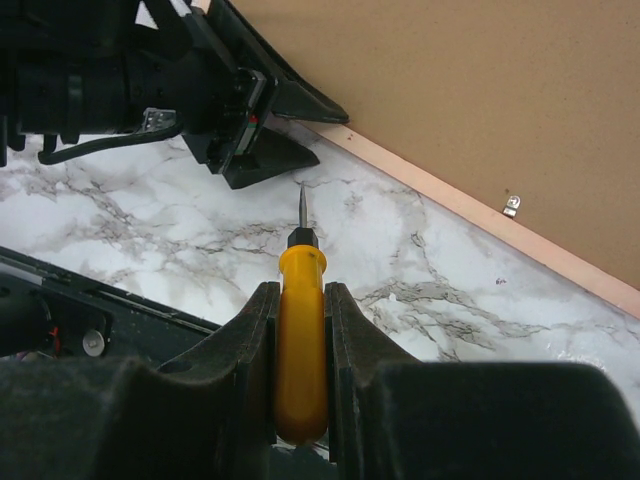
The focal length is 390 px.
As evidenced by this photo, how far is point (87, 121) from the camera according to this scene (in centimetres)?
20.6

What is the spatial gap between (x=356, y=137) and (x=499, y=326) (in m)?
0.184

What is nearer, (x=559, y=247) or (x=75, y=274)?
(x=559, y=247)

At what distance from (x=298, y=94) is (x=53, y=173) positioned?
343mm

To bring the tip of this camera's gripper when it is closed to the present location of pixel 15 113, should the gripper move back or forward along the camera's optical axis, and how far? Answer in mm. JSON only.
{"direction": "forward", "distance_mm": 35}

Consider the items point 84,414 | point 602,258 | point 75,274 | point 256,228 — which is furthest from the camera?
point 75,274

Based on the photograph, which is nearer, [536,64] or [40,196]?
[536,64]

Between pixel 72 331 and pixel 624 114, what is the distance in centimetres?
53.8

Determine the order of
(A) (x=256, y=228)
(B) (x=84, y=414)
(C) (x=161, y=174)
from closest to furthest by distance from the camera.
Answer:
(B) (x=84, y=414) < (A) (x=256, y=228) < (C) (x=161, y=174)

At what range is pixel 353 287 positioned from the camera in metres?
0.331

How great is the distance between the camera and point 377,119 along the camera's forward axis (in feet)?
1.024

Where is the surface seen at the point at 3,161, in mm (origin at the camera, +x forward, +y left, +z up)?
(184, 151, 38)

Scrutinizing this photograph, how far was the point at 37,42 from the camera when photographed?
16.7 cm

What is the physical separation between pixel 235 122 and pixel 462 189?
0.171 meters

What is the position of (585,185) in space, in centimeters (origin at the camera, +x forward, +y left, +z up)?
(27.3, -18.5, 4.0)

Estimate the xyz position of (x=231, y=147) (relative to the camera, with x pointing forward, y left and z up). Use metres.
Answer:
(0.260, 0.060, 0.063)

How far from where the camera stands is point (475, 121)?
0.953ft

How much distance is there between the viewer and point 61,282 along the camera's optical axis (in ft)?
1.443

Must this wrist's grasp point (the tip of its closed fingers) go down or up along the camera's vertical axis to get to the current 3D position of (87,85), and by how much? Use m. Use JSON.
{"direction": "up", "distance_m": 0.099}

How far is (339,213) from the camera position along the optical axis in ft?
1.094

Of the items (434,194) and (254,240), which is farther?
(254,240)

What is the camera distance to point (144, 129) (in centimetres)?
23.1

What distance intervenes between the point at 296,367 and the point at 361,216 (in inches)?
9.23

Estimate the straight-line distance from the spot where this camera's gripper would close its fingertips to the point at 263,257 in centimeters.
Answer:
21.4

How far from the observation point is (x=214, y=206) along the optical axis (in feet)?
1.222

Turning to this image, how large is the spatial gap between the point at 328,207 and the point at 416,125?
97 mm

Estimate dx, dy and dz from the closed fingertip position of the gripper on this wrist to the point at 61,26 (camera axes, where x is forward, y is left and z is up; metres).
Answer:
(0.014, 0.104, 0.110)
